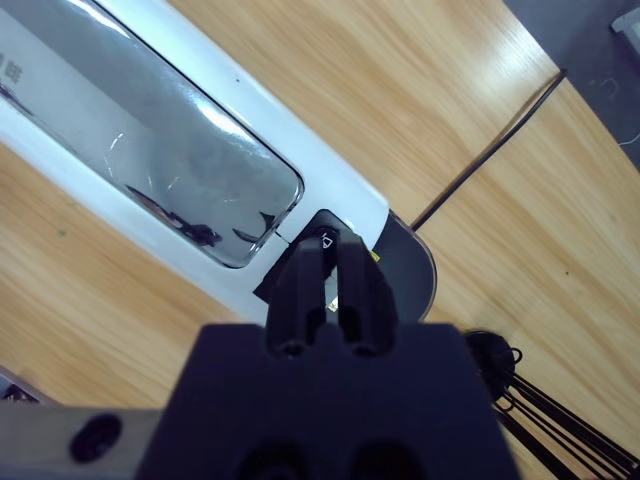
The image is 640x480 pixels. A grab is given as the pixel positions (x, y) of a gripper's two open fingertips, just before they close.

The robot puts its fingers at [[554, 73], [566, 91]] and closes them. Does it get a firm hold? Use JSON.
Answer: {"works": false, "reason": "off_balance"}

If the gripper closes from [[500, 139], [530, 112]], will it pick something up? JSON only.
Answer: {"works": false, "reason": "too_narrow"}

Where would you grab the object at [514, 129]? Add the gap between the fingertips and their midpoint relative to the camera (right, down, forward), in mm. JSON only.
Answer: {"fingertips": [[509, 115], [523, 133]], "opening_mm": 29, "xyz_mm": [230, -158, 359]}

